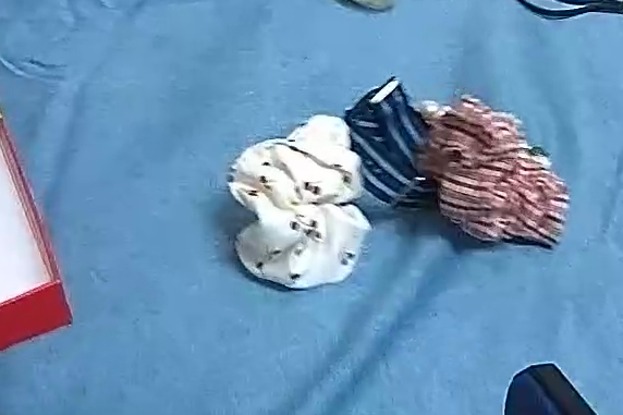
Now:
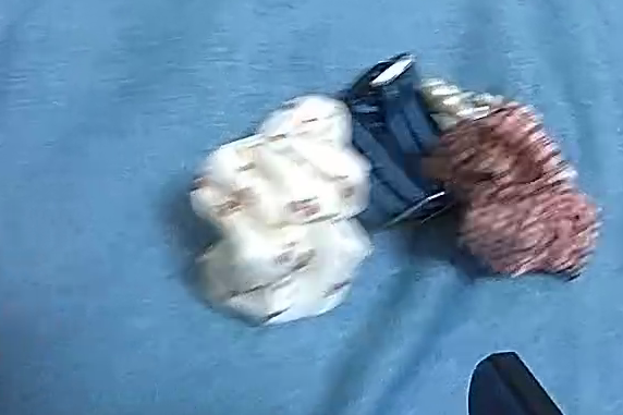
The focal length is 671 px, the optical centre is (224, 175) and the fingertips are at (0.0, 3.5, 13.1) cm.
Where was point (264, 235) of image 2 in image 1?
[280, 210]
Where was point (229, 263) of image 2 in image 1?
[254, 235]
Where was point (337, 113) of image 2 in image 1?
[338, 124]
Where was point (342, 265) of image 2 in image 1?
[348, 237]
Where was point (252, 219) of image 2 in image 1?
[270, 199]
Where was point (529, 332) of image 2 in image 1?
[515, 290]
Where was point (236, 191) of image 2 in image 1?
[257, 179]
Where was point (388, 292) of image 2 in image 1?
[392, 264]
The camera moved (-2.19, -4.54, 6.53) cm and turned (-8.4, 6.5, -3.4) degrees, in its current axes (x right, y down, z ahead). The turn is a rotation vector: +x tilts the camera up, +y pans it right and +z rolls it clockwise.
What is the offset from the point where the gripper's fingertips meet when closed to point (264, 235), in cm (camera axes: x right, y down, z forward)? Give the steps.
In image 1: (280, 210)
Lens distortion: small
With the camera's turn undone = (280, 210) rotated by (8.4, -6.5, 3.4) degrees = (204, 112)
Disparity in y = 112 - 235 = -123 px
Pixels from centre = 112 - 175 = -63 px
Depth = (focal length · move down - pixels from centre · move ahead) / disparity = (671 · (-4.54) - (-63) · 6.53) / (-123) = (-3046.34 - (-411.39)) / (-123) = -2634.95 / (-123) = 21.4 cm
Right of the camera = (x - centre x) · depth / focal length = (264 - 224) · 21.4 / 671 = 1.3 cm
Down from the camera = (y - centre y) · depth / focal length = (235 - 175) · 21.4 / 671 = 1.9 cm
From the fingertips = (right, down, depth) - fingertips = (1.3, 1.9, 21.4) - (0.0, 3.5, 13.1) = (1.3, -1.6, 8.3) cm
Between the fingers? no
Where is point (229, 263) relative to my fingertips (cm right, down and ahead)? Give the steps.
In image 1: (254, 235)
Lens distortion: small
With the camera's turn undone = (254, 235) rotated by (8.4, -6.5, 3.4) degrees = (177, 136)
Disparity in y = 136 - 263 = -127 px
Pixels from centre = 136 - 175 = -39 px
Depth = (focal length · move down - pixels from centre · move ahead) / disparity = (671 · (-4.54) - (-39) · 6.53) / (-127) = (-3046.34 - (-254.67)) / (-127) = -2791.67 / (-127) = 22.0 cm
Right of the camera = (x - centre x) · depth / focal length = (229 - 224) · 22.0 / 671 = 0.2 cm
Down from the camera = (y - centre y) · depth / focal length = (263 - 175) · 22.0 / 671 = 2.9 cm
From the fingertips = (right, down, depth) - fingertips = (0.2, 2.9, 22.0) - (0.0, 3.5, 13.1) = (0.2, -0.6, 8.9) cm
Between the fingers? no
